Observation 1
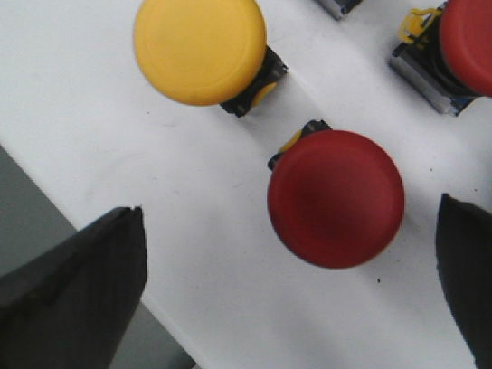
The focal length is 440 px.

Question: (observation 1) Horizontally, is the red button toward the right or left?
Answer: Right

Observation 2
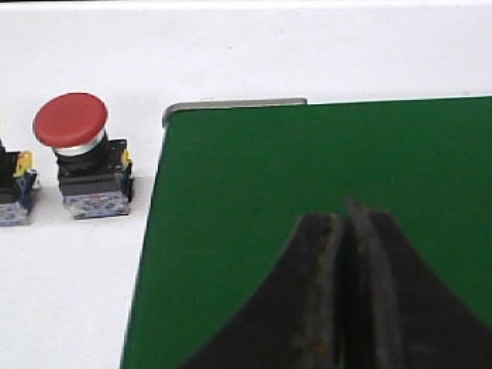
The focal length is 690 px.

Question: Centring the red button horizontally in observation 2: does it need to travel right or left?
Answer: Right

